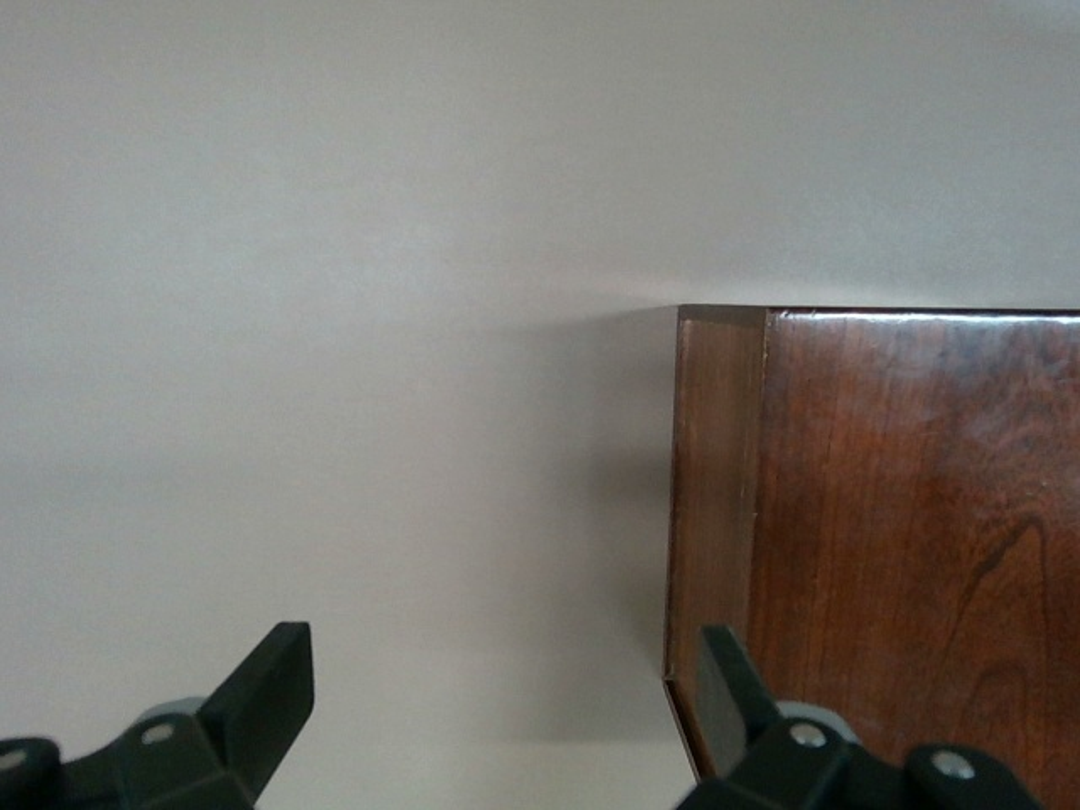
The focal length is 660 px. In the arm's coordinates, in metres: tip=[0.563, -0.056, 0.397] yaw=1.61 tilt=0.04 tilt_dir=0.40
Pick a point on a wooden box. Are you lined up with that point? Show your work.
Wooden box: at (874, 473)
Going straight down, the gripper lands at: (526, 424)
Offset right in the picture ≈ 0.194 m
Offset up in the picture ≈ -0.001 m
Picture right, in the arm's axes = (cos(yaw), sin(yaw)) = (cos(1.61), sin(1.61)) = (-0.039, 0.999)
Picture up, in the arm's axes = (-sin(yaw), cos(yaw)) = (-0.999, -0.039)
Move = offset right × picture right + offset up × picture up = 0.194 × (-0.039, 0.999) + (-0.001) × (-0.999, -0.039) = (-0.007, 0.194) m
Goal = tip + move = (0.563, -0.056) + (-0.007, 0.194) = (0.556, 0.138) m
Distance to move = √((-0.007)² + 0.194²) = 0.194 m
Lined up (within 0.02 m)? 0.194 ≥ 0.02, so no
